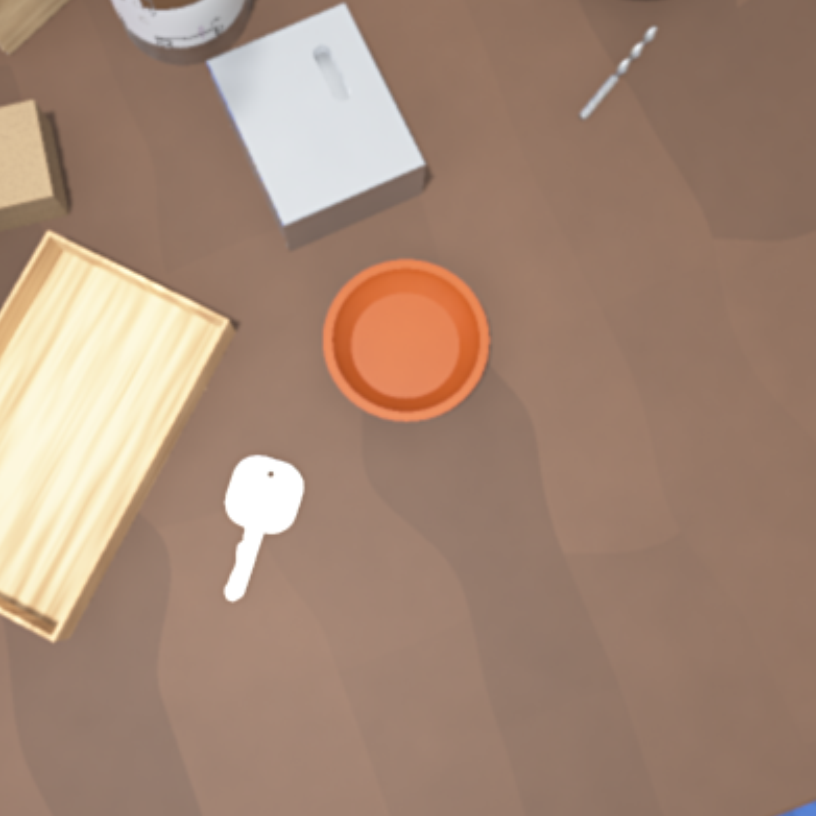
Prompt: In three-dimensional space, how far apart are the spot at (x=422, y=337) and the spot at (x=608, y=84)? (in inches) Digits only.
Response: 5.4

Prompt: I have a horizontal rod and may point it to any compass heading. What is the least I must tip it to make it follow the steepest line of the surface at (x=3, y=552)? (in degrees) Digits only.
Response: 0

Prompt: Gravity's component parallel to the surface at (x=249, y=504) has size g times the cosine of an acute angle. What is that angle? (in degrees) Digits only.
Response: 90

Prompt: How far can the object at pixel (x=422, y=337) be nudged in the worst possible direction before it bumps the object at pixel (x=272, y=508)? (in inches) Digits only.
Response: 1.4

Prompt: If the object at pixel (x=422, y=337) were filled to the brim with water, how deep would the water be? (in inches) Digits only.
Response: 0.4

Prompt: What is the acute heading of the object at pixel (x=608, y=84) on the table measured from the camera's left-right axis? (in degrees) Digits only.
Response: 51

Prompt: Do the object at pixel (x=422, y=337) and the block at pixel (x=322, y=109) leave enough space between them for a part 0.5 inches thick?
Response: yes

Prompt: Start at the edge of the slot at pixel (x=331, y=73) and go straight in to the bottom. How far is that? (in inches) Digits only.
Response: 0.2

